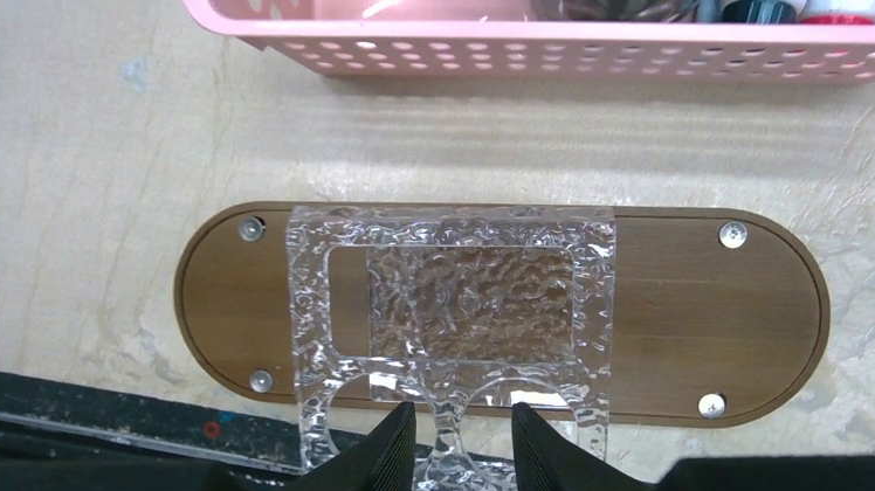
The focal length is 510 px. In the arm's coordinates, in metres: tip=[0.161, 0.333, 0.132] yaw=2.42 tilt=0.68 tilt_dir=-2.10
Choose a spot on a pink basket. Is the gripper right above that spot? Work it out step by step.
Pink basket: pixel (427, 43)
Where the gripper would land: (471, 397)
Gap right in the image ≈ -0.020 m
Gap up in the image ≈ 0.121 m
Image right, in the arm's axes = (cos(yaw), sin(yaw)) = (cos(2.42), sin(2.42)) = (-0.751, 0.661)
Image up, in the arm's axes = (-sin(yaw), cos(yaw)) = (-0.661, -0.751)
Move = gap right × image right + gap up × image up = -0.020 × (-0.751, 0.661) + 0.121 × (-0.661, -0.751) = (-0.065, -0.104) m
Goal = tip + move = (0.161, 0.333) + (-0.065, -0.104) = (0.096, 0.229) m
Distance to move = √((-0.065)² + (-0.104)²) = 0.123 m
Lined up (within 0.02 m)? 0.123 ≥ 0.02, so no
